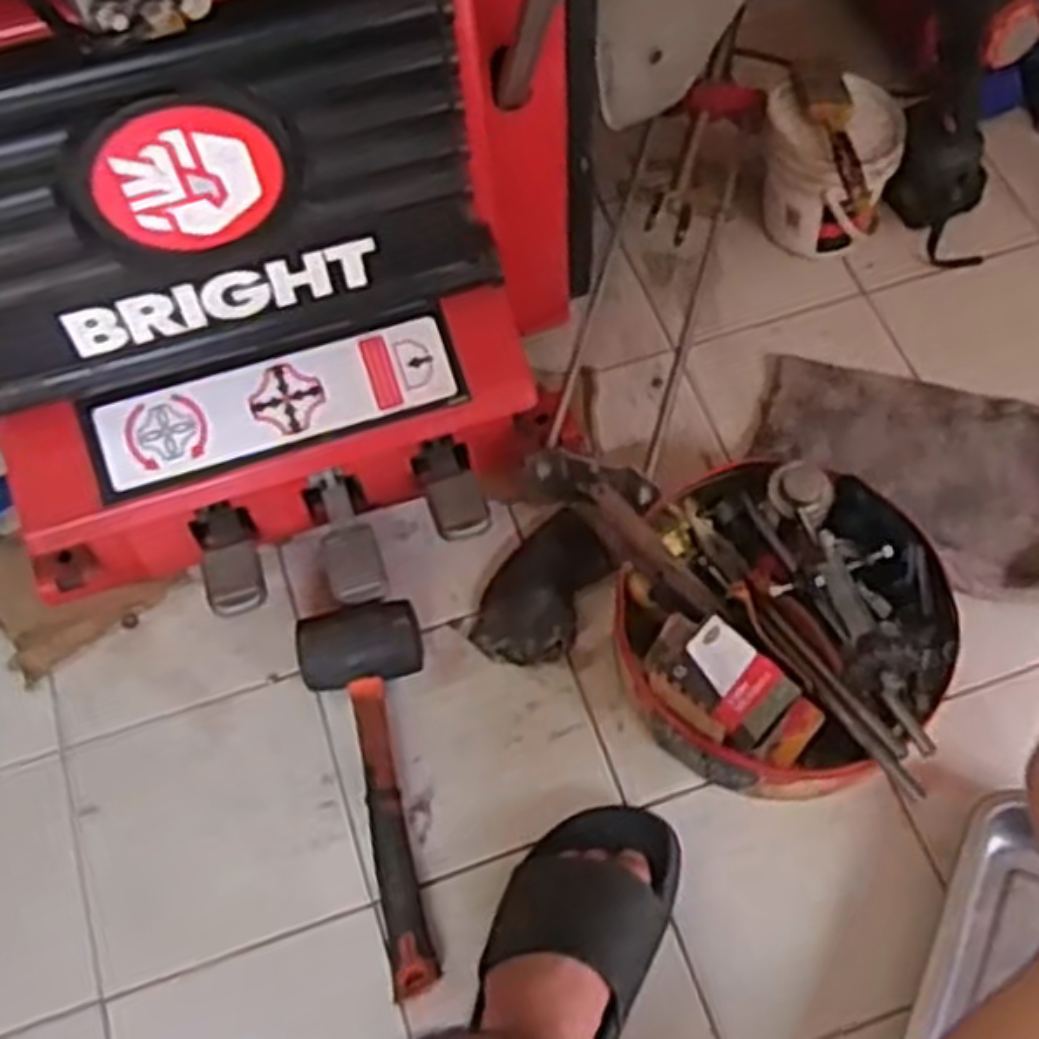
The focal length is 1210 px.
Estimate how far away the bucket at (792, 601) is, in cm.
92.6
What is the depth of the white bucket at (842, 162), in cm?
112.7
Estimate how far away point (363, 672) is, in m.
0.876
